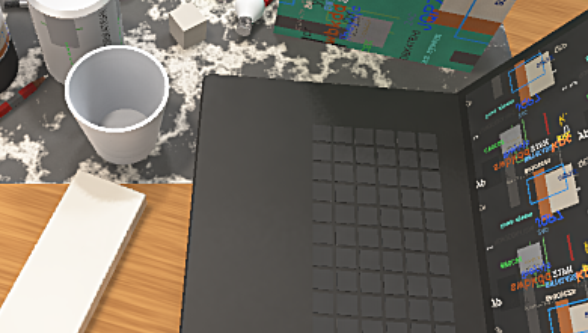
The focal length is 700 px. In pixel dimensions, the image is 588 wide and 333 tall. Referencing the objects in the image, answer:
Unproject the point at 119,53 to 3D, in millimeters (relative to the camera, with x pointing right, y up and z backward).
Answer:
(-142, 92, -556)

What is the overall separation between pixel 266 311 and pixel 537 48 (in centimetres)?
30.8

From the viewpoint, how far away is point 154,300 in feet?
1.788

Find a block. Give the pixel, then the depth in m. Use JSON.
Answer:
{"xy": [187, 26], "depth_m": 0.631}

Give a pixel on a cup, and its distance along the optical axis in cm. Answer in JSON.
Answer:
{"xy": [118, 101], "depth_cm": 60.2}

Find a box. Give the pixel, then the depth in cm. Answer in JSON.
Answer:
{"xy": [67, 273], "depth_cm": 52.3}

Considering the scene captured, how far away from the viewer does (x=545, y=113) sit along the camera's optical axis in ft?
1.848

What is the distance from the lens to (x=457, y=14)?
615mm

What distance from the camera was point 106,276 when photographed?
530 millimetres

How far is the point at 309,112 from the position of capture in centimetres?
62.8

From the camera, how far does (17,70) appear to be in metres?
0.616

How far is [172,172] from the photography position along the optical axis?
1.954 feet

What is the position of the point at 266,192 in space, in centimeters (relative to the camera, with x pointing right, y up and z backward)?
(-2.4, -2.1, -58.7)

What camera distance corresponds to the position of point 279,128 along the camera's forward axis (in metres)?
0.616
